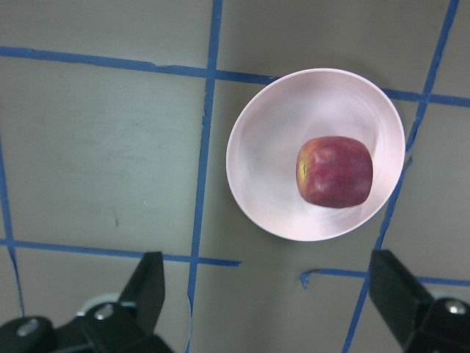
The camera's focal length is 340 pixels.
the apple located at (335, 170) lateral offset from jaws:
Right by 2.9 inches
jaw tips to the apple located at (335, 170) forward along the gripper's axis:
6.7 inches
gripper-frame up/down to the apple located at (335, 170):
Up by 0.3 inches
